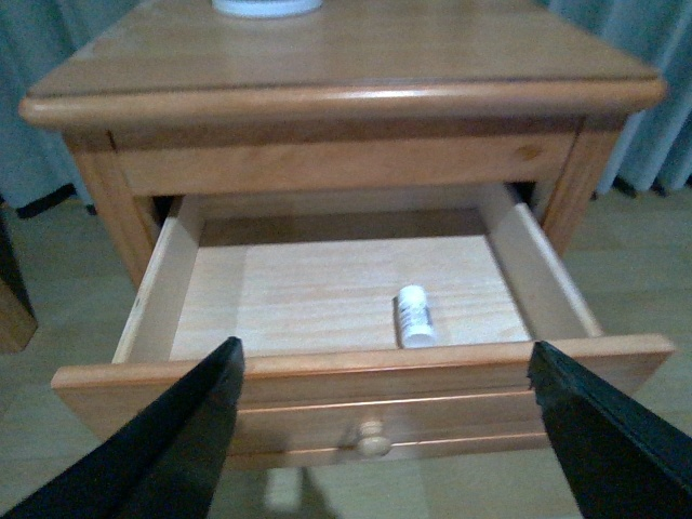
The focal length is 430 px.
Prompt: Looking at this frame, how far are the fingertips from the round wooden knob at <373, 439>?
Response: Around 20.8 cm to the round wooden knob at <373, 439>.

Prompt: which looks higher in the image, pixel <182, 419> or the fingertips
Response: In the image, the fingertips appear higher than pixel <182, 419>.

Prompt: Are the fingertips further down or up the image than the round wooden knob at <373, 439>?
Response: The fingertips are further up in the image.

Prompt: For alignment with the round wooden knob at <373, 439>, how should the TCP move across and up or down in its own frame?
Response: The sideways and vertical offset from the gripper's axis to the round wooden knob at <373, 439> is 1.0 cm to the right and 17.4 cm down.

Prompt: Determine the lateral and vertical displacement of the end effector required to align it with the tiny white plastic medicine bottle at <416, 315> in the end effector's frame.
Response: To center the tiny white plastic medicine bottle at <416, 315> on the tool axis, the gripper moves 5.3 cm to the right and 15.3 cm down.

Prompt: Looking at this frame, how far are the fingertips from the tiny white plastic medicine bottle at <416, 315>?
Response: Around 27.5 cm to the tiny white plastic medicine bottle at <416, 315>.

